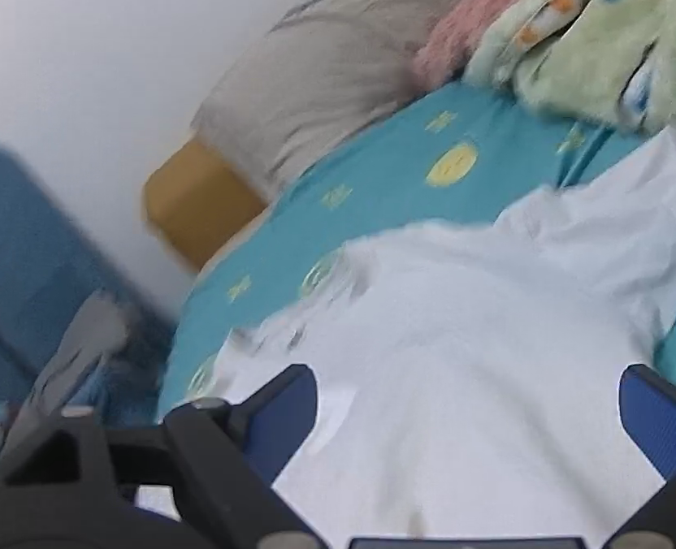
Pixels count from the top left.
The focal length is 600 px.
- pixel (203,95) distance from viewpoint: 124.6cm.
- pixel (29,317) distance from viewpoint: 139.2cm.
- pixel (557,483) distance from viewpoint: 29.7cm.
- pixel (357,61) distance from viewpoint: 100.9cm.
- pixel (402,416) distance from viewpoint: 41.2cm.
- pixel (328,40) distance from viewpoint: 101.9cm.
